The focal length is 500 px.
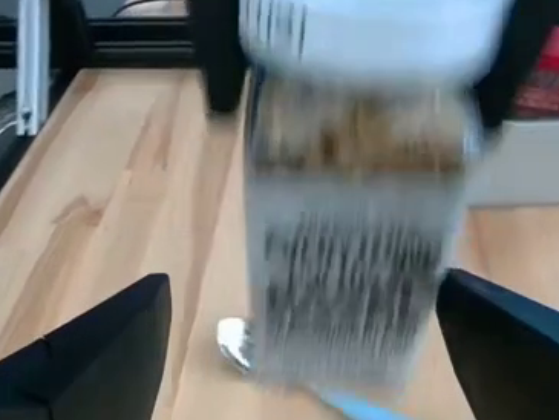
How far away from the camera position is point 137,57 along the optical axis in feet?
1.67

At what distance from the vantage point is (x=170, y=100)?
47.1 cm

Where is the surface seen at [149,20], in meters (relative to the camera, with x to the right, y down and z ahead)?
(-0.142, -0.205, 0.538)

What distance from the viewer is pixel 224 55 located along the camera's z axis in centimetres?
8.8

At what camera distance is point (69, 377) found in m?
0.06

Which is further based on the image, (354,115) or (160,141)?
(160,141)

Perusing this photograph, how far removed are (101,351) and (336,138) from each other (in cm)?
4.9

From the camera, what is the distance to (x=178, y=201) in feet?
1.25

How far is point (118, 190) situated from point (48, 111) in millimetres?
141

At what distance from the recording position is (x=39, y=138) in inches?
17.43

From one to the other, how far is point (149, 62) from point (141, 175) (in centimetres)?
16.4

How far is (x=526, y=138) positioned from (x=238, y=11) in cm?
27.5

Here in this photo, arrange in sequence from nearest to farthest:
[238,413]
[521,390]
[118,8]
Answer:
[521,390]
[238,413]
[118,8]

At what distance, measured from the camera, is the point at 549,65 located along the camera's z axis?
0.34 meters

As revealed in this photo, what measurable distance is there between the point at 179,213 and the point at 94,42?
255mm

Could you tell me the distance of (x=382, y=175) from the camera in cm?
8.2

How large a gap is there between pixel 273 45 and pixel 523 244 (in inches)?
12.40

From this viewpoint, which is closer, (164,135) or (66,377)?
(66,377)

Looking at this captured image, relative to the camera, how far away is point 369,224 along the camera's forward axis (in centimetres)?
9.0

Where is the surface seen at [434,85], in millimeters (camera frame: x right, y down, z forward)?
(24, -19, 78)

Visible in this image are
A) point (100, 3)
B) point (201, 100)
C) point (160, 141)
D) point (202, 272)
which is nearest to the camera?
point (202, 272)

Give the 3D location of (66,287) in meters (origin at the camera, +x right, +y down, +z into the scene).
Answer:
(-0.144, 0.052, 0.333)
